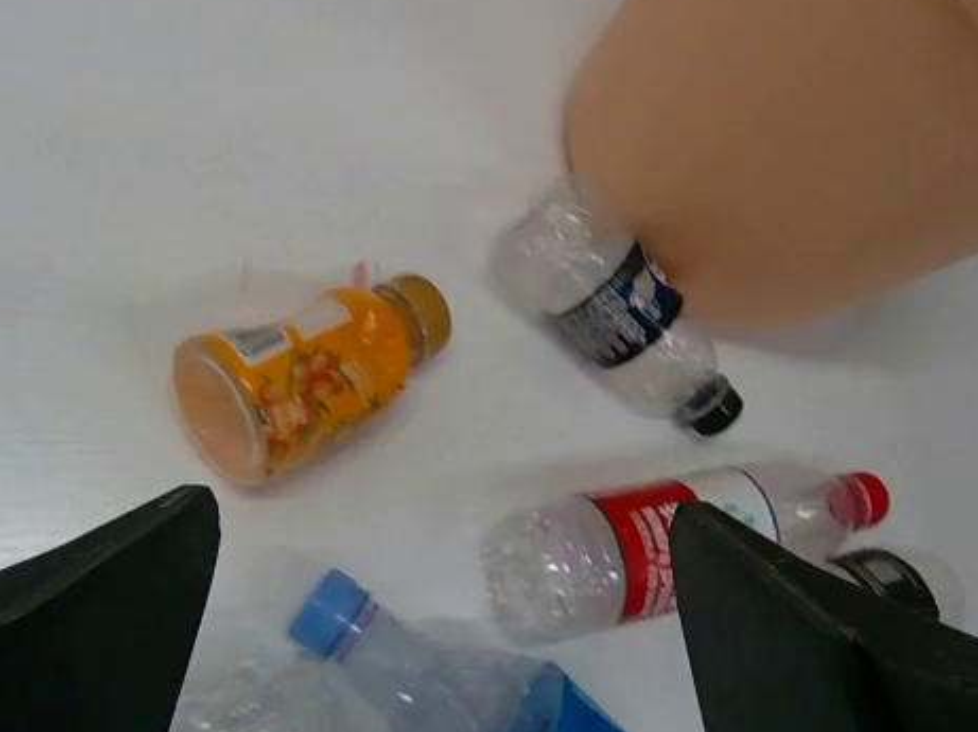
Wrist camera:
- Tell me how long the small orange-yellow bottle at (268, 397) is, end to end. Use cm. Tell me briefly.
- At full length, the small orange-yellow bottle at (268, 397) measures close to 12.0 cm.
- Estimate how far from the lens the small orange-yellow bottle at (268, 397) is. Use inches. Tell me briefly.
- The small orange-yellow bottle at (268, 397) lies at roughly 11.7 in from the camera.
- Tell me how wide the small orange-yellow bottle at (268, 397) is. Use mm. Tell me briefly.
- The small orange-yellow bottle at (268, 397) is approximately 50 mm in width.
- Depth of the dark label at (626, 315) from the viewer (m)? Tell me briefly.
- From where the picture was taken, the dark label at (626, 315) is about 0.399 m away.
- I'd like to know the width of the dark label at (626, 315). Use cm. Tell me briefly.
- The dark label at (626, 315) is approximately 3.8 cm in width.
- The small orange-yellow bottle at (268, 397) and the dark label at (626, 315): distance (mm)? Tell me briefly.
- The small orange-yellow bottle at (268, 397) and the dark label at (626, 315) are 183 mm apart.
